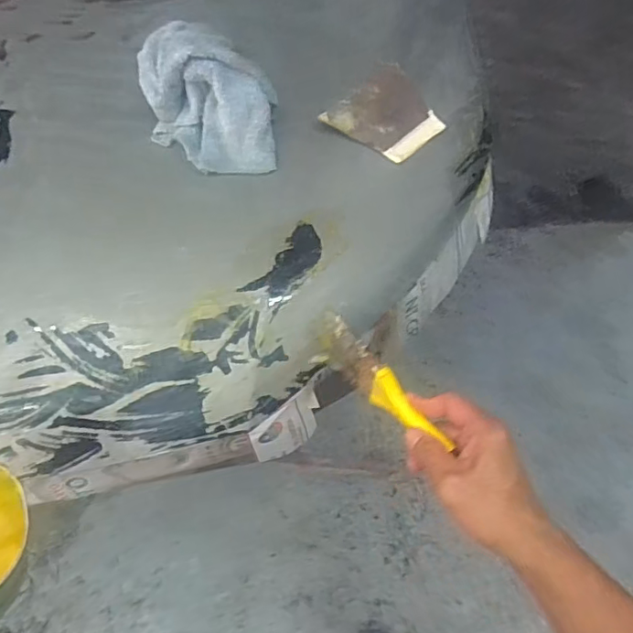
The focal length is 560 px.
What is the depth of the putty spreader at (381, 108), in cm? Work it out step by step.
Edge pixels: (324, 124), (399, 66)
Actual span ~ 11.2 cm
Span in the image = sqrt((399 - 324)**2 + (124 - 66)**2) = 95 px
Distance = focal length * actual span / span in the image = 560 * 11.2 / 95 = 66.0 cm
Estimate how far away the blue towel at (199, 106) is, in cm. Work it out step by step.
Edge pixels: (205, 26), (205, 173)
Actual span ~ 15.7 cm
Span in the image = 173 - 26 = 147 px
Distance = focal length * actual span / span in the image = 560 * 15.7 / 147 = 59.8 cm
